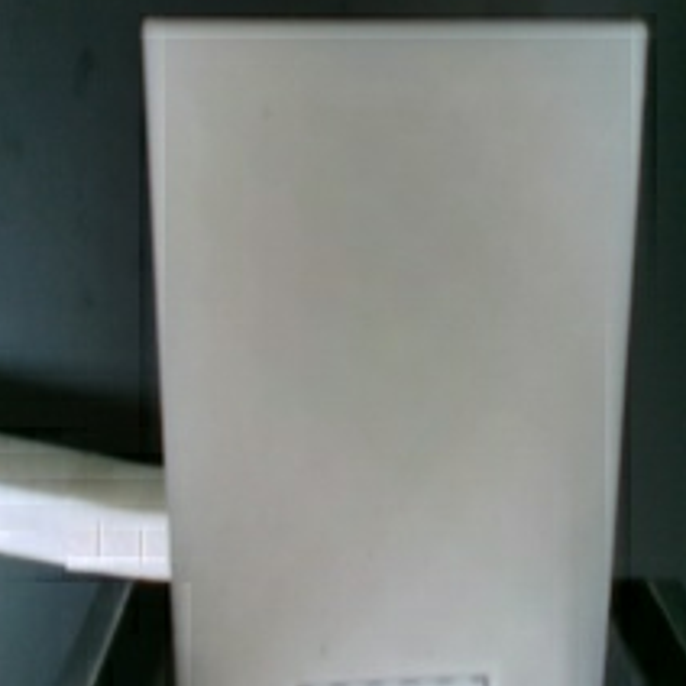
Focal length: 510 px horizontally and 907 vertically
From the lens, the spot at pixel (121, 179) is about 25.0 cm away.
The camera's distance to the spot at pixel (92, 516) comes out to 26.7 cm.
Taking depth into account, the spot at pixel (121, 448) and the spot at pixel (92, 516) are 2.3 cm apart.
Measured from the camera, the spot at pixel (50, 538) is 26.7 cm away.
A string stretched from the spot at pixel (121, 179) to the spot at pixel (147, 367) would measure 5.4 cm.
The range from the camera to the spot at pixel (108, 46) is 24.0 cm.
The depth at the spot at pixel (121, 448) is 27.3 cm.
